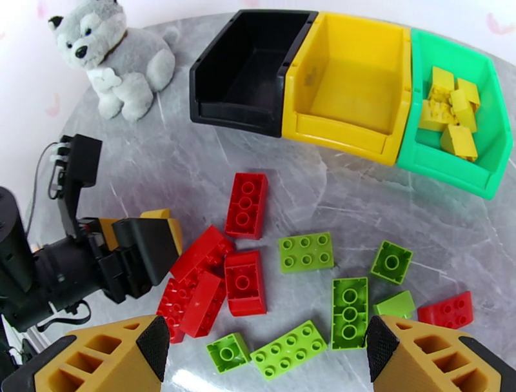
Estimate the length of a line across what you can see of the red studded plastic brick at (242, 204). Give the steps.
True span ≈ 3.5 cm
Edges: (230, 203), (264, 207)
Span in pixels = sqrt((264 - 230)^2 + (207 - 203)^2) = 34 px
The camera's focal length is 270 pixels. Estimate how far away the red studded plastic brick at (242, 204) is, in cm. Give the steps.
Distance = focal length * true span / span in pixels = 270 * 3.5 / 34 = 27.8 cm
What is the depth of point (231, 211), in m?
0.268
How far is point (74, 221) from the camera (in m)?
0.185
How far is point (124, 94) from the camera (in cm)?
34.4
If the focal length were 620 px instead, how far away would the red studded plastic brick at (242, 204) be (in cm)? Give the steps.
Distance = focal length * true span / span in pixels = 620 * 3.5 / 34 = 63.8 cm
